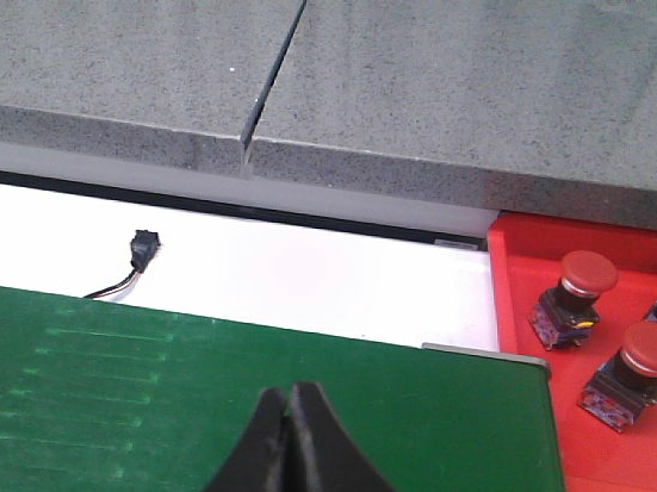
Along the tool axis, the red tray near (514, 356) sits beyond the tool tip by 9.0 in.
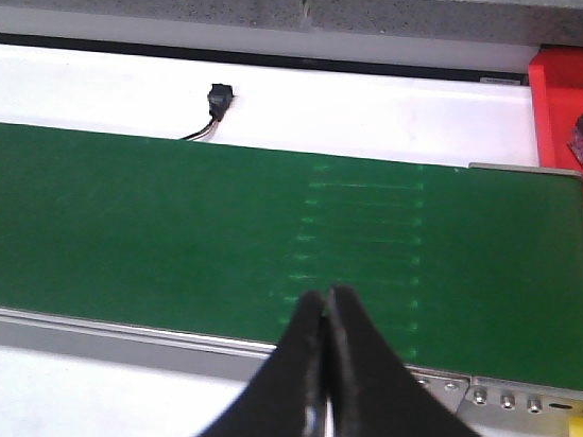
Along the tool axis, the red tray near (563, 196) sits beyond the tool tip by 9.0 in.
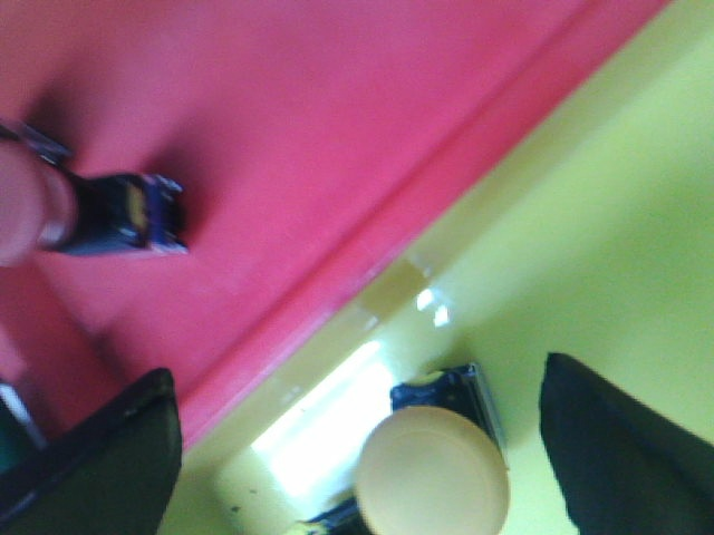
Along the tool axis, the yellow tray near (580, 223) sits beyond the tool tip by 3.5 in.
